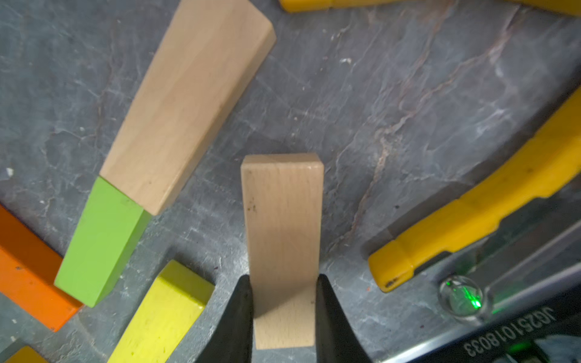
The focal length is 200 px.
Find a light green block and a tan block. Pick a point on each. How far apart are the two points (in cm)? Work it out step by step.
Light green block: at (100, 242), depth ≈ 10.4 cm
Tan block: at (283, 236), depth ≈ 8.0 cm
Difference in the image plane ≈ 9.4 cm
Depth difference = 10.4 - 8.0 = 2.4 cm
Straight-line distance = sqrt(difference in the image plane^2 + depth difference^2) = sqrt(9.4^2 + 2.4^2) = 9.7 cm
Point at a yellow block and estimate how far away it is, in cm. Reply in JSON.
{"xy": [163, 314], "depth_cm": 11.1}
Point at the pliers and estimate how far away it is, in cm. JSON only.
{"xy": [471, 201], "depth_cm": 8.4}
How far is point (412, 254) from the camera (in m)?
0.09
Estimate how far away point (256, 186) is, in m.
0.07
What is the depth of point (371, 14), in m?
0.08
